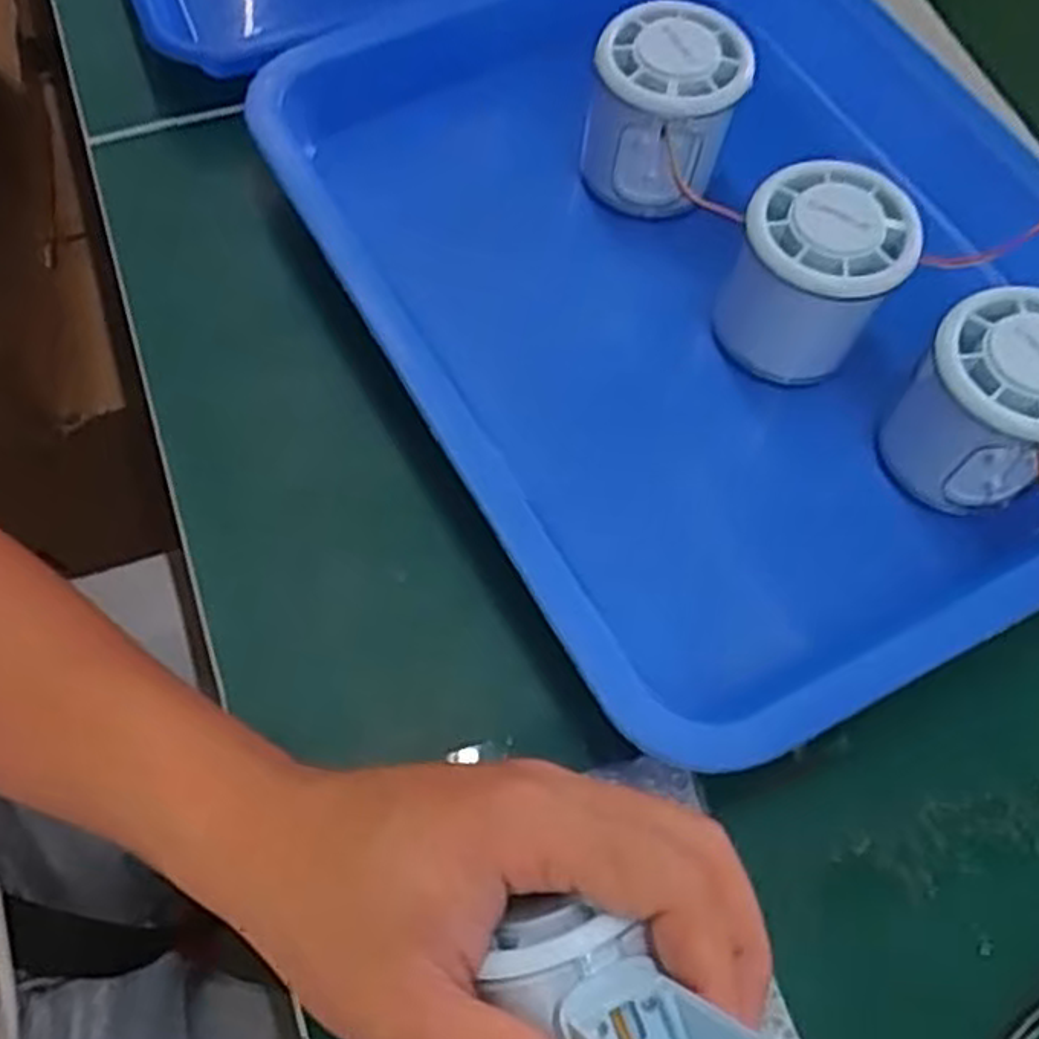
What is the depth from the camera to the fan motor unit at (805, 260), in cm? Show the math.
Edges: (880, 173), (731, 361)
True size parallel to the image plane ≈ 8.7 cm
Size in pixels = √((880 − 731)² + (361 − 173)²) = 240 px
Focal length ≈ 1020 px
Depth = focal length × true size / size in pixels = 1020 × 8.7 / 240 = 37.0 cm
